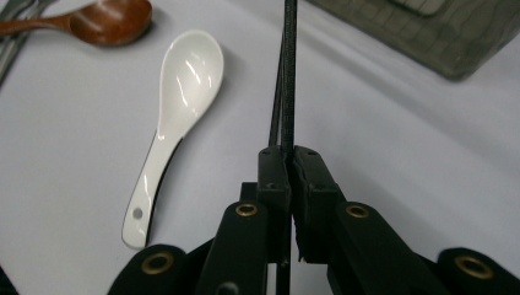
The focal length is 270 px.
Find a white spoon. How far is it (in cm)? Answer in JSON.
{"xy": [191, 71], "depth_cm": 16.7}
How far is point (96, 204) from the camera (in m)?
0.163
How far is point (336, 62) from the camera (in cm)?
17.2
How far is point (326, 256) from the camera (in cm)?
7.4
